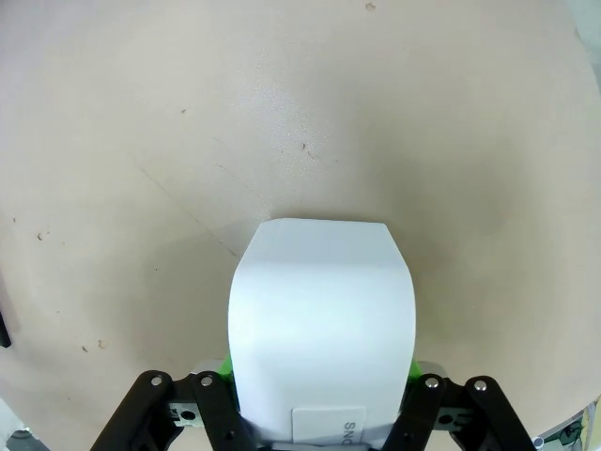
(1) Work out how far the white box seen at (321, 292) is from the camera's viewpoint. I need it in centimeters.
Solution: 8.2 cm
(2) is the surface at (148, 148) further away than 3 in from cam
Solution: yes
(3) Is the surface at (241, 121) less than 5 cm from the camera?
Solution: no
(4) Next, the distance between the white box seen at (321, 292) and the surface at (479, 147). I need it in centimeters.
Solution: 8.7 cm
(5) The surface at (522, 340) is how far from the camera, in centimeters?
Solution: 14.0 cm
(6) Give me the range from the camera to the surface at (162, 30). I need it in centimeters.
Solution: 12.0 cm
